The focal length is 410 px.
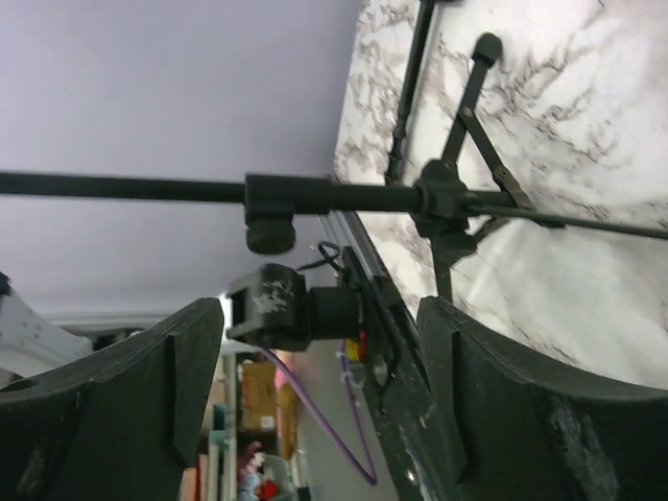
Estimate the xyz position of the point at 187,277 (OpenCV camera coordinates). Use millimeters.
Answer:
(-276, 45, 756)

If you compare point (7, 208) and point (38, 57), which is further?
point (7, 208)

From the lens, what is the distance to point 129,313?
767mm

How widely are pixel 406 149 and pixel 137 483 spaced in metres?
0.351

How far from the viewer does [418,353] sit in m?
0.369

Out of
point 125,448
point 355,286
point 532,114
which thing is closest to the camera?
point 125,448

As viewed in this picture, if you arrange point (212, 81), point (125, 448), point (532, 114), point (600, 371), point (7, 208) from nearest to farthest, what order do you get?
point (125, 448) < point (600, 371) < point (532, 114) < point (212, 81) < point (7, 208)

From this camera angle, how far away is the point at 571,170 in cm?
20.3

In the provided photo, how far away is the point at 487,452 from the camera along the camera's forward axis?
0.277ft

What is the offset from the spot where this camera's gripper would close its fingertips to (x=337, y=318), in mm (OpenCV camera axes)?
(7, 54, 309)

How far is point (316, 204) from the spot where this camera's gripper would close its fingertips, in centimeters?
5.8

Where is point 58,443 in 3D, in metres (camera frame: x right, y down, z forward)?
(-0.042, 0.029, 0.061)

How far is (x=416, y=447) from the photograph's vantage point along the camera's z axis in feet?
1.162

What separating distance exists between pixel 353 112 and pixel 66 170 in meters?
0.434

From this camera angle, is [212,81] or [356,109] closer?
[356,109]

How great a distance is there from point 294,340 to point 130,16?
45.6 centimetres

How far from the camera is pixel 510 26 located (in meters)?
0.247

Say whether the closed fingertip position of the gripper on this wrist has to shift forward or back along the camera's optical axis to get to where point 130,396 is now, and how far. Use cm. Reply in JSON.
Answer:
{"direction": "back", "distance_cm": 6.7}

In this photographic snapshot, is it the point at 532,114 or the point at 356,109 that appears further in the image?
the point at 356,109

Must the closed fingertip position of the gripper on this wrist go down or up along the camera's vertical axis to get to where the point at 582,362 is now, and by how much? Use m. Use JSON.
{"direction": "down", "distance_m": 0.033}

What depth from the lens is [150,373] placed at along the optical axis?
91 mm

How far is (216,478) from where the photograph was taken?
1912mm

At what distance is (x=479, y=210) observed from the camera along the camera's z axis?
0.634 ft

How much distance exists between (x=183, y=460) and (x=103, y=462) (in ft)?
0.133

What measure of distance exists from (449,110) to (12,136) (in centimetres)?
59.6

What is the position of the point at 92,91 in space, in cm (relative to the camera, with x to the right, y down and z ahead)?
(-33.3, -22.0, 55.2)

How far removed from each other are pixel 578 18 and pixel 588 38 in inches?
0.54
